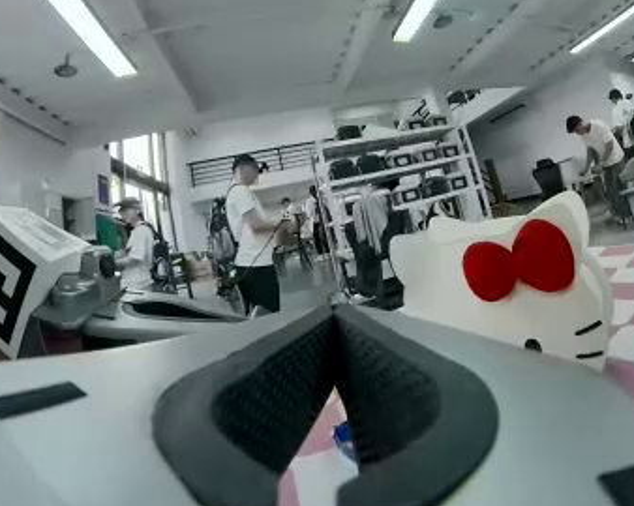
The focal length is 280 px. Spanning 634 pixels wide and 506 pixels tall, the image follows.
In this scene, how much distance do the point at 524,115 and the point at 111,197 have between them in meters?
8.001

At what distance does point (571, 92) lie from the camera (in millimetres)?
3402

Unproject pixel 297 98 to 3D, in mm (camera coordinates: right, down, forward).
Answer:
(-290, -2032, 3375)

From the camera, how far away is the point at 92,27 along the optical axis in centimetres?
119.8

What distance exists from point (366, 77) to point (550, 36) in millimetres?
3053

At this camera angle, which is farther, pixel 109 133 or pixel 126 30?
pixel 109 133

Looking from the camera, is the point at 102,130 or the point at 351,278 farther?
the point at 102,130

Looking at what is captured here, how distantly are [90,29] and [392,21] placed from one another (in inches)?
108.90

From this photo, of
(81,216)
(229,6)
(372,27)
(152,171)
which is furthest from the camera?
(152,171)

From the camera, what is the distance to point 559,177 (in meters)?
3.767

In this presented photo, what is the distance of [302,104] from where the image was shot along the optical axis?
3408mm

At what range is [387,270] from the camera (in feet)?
8.036

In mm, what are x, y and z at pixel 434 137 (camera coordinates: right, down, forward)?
(1620, -1515, 3444)

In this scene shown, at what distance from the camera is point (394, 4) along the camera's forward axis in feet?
6.322

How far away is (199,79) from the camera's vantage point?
8.868 feet

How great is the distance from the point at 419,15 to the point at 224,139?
3.788 m

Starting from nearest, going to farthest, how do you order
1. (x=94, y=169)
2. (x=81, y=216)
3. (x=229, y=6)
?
(x=229, y=6) → (x=81, y=216) → (x=94, y=169)

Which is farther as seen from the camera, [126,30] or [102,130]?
[102,130]

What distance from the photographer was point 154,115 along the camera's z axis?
10.182 feet

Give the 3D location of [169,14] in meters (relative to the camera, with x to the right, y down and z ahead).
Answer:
(-1.272, -1.837, 1.624)

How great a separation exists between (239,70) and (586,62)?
5648 mm

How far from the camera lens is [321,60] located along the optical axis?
2.833m

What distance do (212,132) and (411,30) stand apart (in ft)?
12.389
